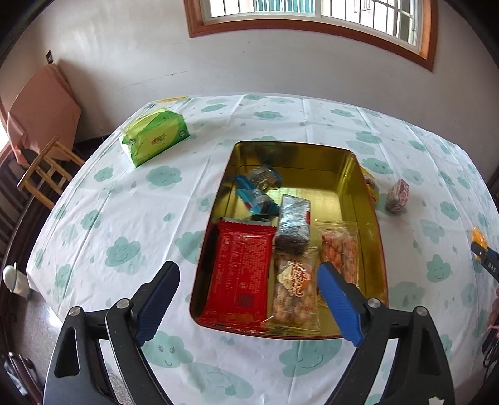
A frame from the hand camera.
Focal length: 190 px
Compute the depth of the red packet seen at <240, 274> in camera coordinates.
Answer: Somewhere near 0.172 m.
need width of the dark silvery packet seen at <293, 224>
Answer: Looks like 0.034 m.
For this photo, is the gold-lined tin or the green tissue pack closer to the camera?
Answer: The gold-lined tin is closer to the camera.
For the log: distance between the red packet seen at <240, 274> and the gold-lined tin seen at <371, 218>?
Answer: That's roughly 0.154 m.
